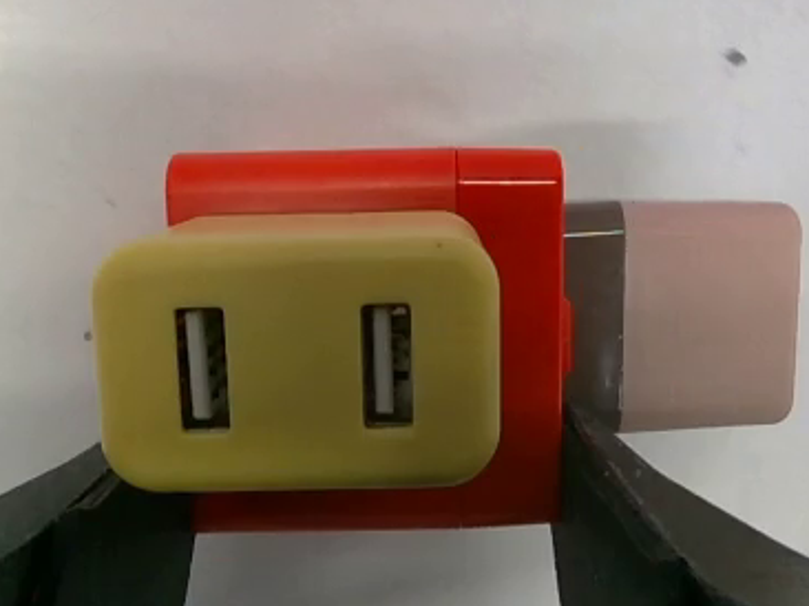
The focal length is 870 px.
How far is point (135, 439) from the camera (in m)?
0.087
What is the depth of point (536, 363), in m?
0.128
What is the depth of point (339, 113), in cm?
18.9
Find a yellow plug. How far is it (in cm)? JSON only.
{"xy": [284, 352], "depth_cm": 8.4}
